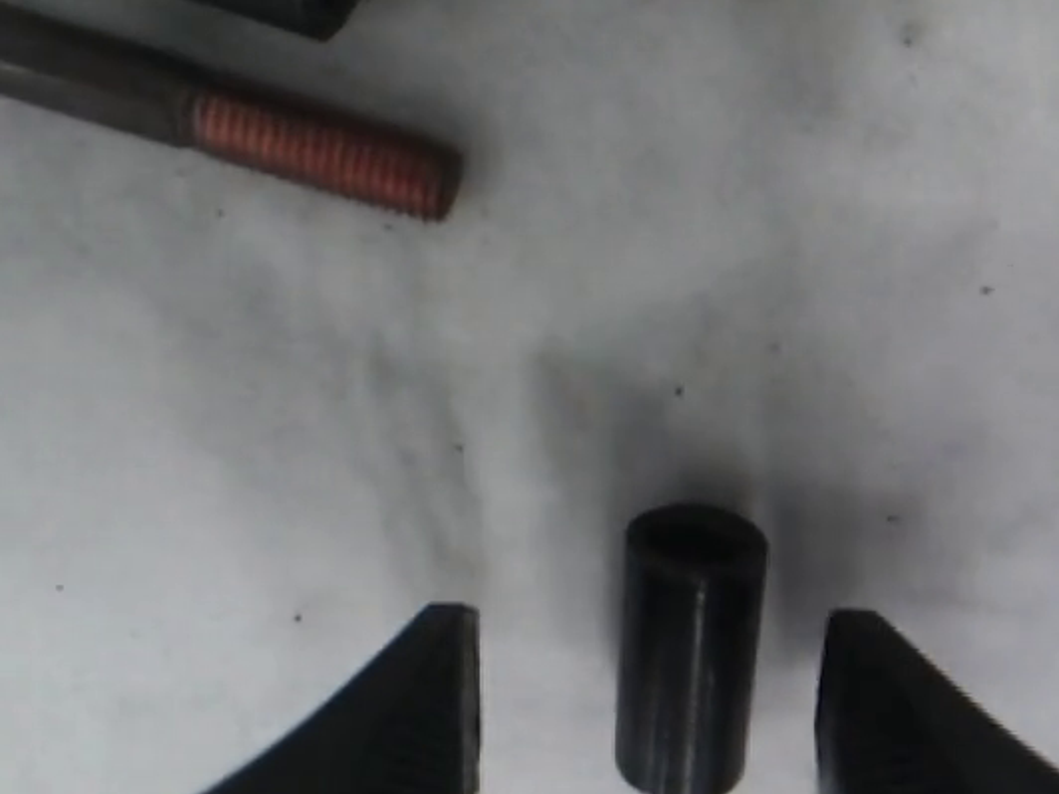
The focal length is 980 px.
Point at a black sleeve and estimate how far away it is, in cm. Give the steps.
Position in the image: (693, 657)
Edge pixels: (619, 650), (756, 657)
Size in the image = √((756 - 619)² + (657 - 650)²) = 137 px
True size ≈ 1.7 cm
Depth = focal length · true size / size in the image = 980 · 1.7 / 137 = 12.2 cm
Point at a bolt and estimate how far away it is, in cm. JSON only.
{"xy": [329, 158], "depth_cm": 10.7}
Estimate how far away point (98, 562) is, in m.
0.140
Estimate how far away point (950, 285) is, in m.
0.117
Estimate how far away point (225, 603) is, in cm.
14.1
